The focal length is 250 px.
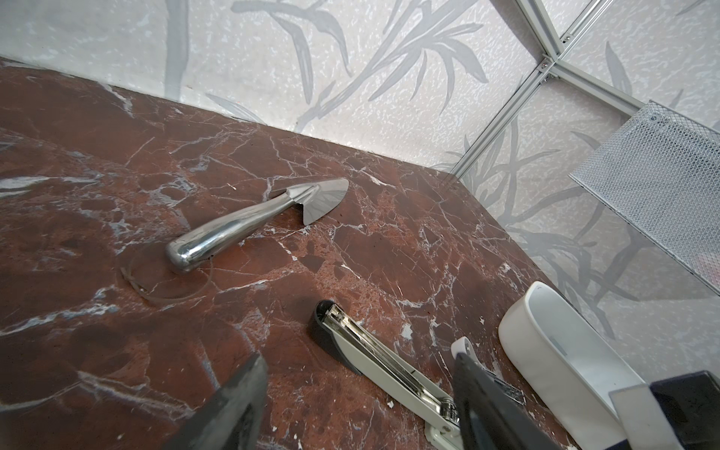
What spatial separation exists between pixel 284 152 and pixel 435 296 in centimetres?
31.0

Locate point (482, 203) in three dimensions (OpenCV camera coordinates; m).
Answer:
(0.413, -0.064, 0.847)

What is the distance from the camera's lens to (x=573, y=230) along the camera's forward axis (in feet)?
2.20

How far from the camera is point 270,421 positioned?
174 mm

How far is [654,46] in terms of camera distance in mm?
564

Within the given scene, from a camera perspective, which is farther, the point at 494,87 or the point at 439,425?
the point at 494,87

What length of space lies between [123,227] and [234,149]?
0.562 feet

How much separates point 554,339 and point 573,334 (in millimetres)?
29

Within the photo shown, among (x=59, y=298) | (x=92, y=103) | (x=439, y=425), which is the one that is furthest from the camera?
(x=92, y=103)

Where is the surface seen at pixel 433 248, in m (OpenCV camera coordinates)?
(0.131, 0.041, 0.446)

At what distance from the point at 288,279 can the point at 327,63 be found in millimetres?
374

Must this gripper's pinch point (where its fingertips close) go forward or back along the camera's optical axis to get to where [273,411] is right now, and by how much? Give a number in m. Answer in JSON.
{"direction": "forward", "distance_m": 0.084}

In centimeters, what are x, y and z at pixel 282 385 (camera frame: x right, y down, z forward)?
(-5.8, 11.5, 19.1)

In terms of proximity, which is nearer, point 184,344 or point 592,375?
point 184,344

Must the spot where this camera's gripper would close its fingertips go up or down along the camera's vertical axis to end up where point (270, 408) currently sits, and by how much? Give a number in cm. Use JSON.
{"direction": "down", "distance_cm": 7.1}

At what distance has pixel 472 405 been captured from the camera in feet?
0.26

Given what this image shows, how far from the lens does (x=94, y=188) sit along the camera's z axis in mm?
216

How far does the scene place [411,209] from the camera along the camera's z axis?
0.51 meters

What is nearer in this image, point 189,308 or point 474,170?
point 189,308

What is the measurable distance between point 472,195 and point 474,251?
0.32m

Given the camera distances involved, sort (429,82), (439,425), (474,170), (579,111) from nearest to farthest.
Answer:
1. (439,425)
2. (429,82)
3. (579,111)
4. (474,170)

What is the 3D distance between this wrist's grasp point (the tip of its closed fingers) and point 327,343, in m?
0.13

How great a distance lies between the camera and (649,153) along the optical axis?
54.2 cm

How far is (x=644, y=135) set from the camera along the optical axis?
21.43 inches

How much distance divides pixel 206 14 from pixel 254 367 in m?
0.43

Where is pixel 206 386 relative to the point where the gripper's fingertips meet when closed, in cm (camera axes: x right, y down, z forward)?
(-10.1, 5.0, 7.4)

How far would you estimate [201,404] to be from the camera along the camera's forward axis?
161mm
